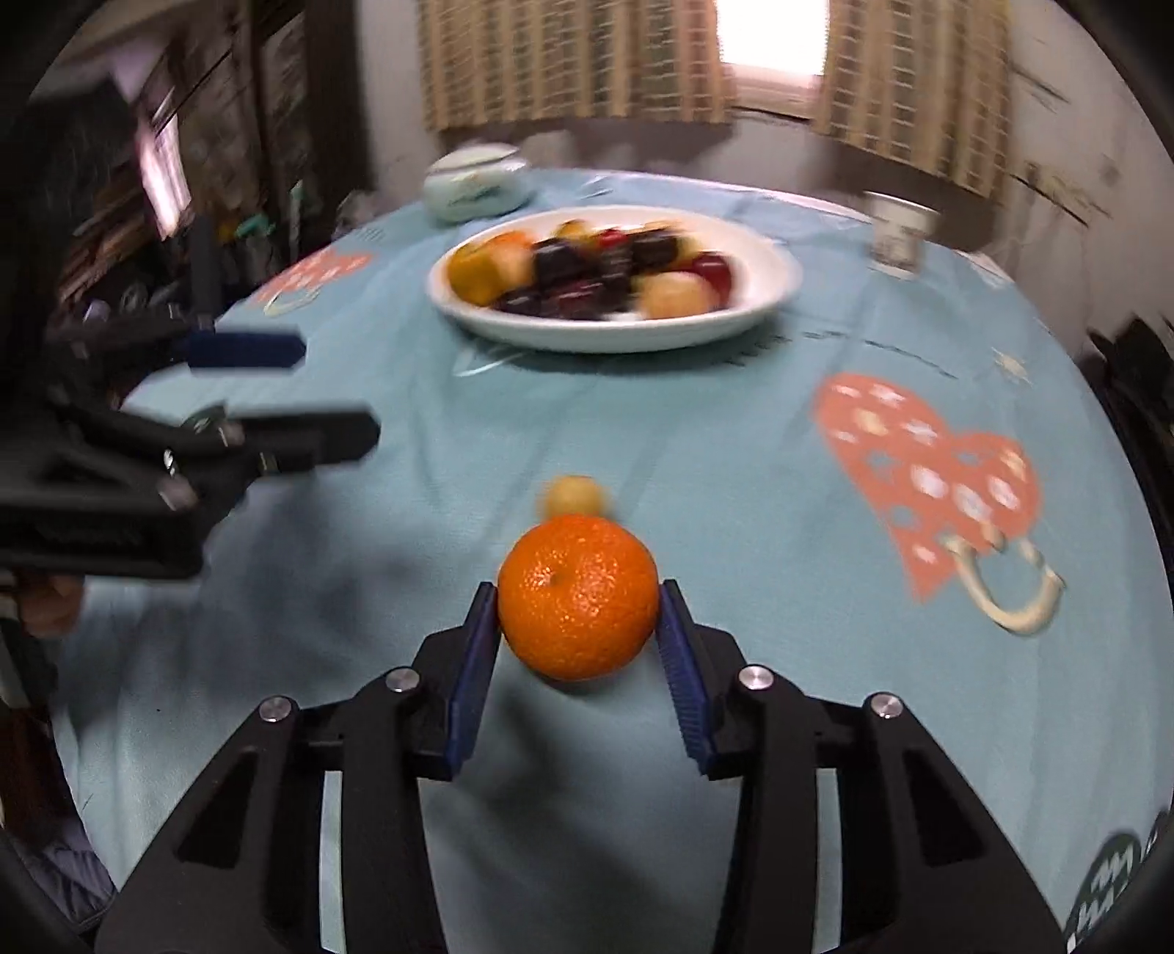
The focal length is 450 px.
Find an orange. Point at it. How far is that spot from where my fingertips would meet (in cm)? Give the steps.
Where the fingertips would meet: pixel (585, 603), depth ~ 12.9 cm
Orange: pixel (578, 596), depth ~ 10.5 cm
Forward = object depth - fingertip depth = 10.5 - 12.9 = -2.4 cm
Right of the fingertips ~ -0.2 cm
Down from the fingertips ~ -0.9 cm
Straight-line distance = sqrt(forward**2 + right**2 + down**2) = sqrt((-2.4)**2 + (-0.2)**2 + (-0.9)**2) = 2.6 cm
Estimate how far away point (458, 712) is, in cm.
7.0
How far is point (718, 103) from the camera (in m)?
0.72
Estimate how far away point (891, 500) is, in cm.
16.7
